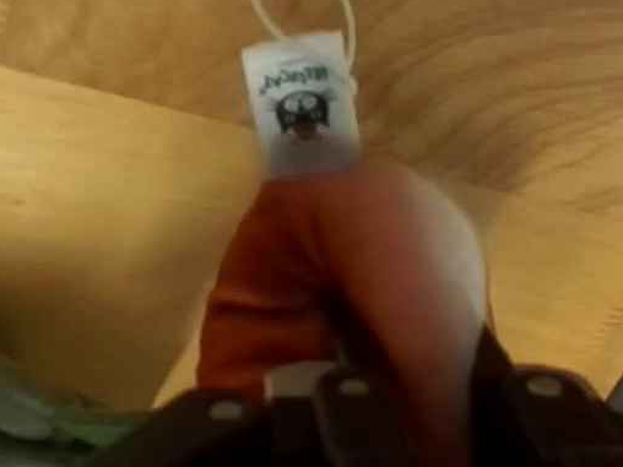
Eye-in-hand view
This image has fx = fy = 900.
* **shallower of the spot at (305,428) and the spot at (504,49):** spot at (305,428)
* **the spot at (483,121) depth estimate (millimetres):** 262
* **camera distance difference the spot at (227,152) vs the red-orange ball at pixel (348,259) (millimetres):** 102
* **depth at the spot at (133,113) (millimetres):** 236
